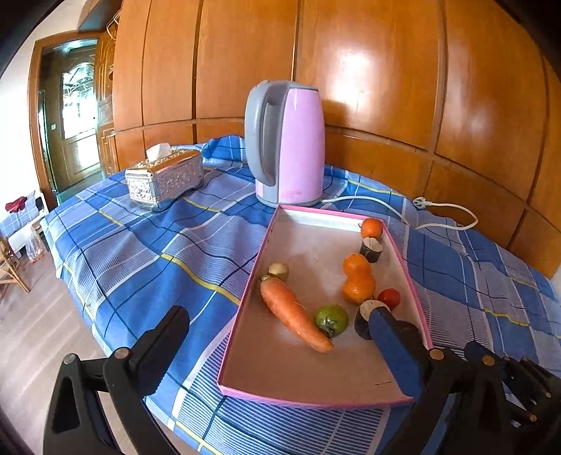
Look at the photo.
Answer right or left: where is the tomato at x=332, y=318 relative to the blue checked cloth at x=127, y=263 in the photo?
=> right
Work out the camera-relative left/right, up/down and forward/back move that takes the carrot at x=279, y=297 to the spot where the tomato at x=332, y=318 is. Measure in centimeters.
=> right: 4.8 / down: 1.6 / back: 2.0
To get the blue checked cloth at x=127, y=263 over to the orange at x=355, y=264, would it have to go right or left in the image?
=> right
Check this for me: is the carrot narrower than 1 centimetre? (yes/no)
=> no
